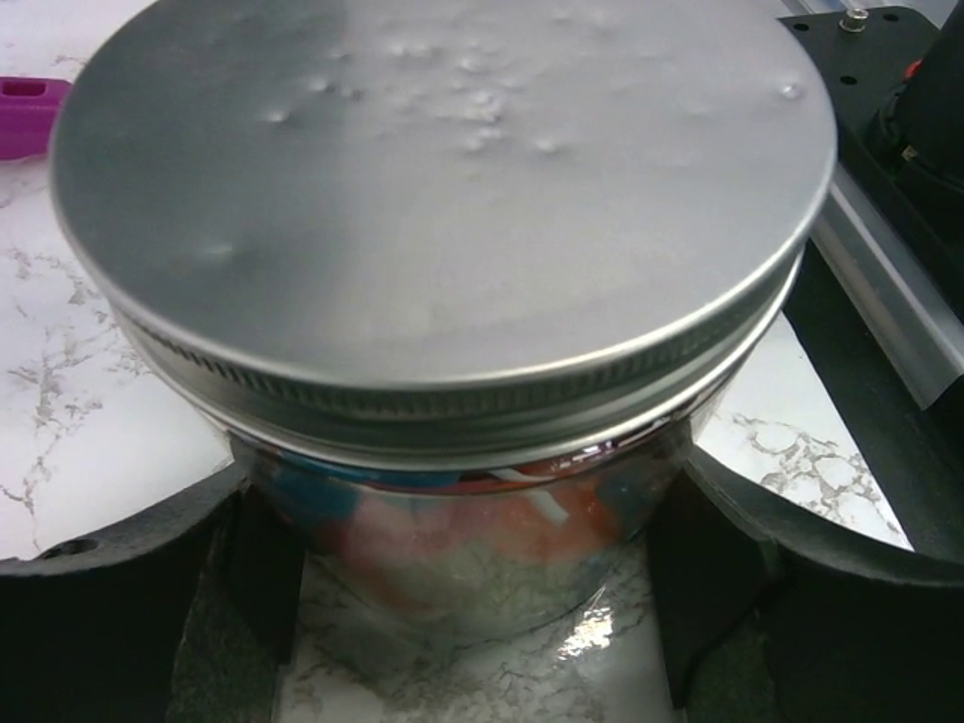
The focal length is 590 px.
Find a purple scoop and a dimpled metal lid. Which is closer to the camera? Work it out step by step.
Purple scoop: at (32, 101), depth ≈ 20.2 cm
Dimpled metal lid: at (393, 229), depth ≈ 5.4 cm
Depths: 5.4 < 20.2
Answer: dimpled metal lid
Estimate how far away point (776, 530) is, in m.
0.081
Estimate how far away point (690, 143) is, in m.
0.060
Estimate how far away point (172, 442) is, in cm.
15.6
